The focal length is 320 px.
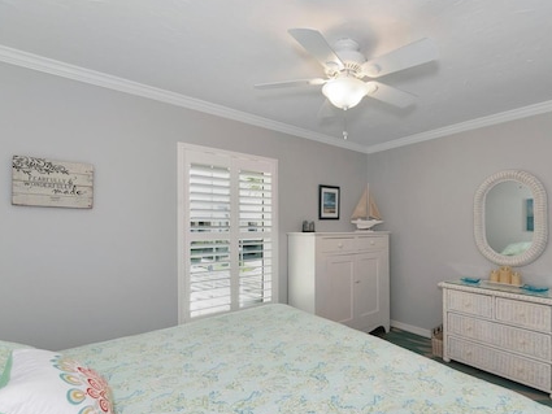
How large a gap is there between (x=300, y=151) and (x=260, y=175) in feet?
2.03

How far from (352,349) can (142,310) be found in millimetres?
1791

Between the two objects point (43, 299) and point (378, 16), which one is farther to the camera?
point (43, 299)

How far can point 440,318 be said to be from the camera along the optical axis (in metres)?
3.34

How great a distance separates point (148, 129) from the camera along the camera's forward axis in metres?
2.79

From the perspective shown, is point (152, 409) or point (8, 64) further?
point (8, 64)

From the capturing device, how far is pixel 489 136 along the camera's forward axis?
2.93m

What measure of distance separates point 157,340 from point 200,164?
5.12 ft

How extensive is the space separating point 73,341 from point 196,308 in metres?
0.85

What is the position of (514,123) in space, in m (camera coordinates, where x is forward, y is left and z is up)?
(2.72, -2.30, 0.80)

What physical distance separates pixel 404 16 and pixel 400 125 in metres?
1.85

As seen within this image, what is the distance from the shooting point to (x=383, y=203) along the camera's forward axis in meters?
4.05

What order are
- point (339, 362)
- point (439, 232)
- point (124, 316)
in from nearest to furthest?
1. point (339, 362)
2. point (124, 316)
3. point (439, 232)

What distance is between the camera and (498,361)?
2.42 meters

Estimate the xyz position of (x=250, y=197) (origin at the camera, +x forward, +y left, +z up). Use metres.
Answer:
(3.26, 0.22, 0.09)

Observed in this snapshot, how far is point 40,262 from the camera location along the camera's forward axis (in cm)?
239

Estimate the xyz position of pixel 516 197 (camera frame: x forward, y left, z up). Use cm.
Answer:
(271, -231, 9)

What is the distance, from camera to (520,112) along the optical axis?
8.69 ft

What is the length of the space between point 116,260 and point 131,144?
0.90 metres

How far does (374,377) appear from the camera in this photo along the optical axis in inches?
52.8

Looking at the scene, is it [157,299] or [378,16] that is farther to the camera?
[157,299]

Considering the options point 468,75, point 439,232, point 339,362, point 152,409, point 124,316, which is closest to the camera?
point 152,409

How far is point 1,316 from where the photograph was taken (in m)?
2.28
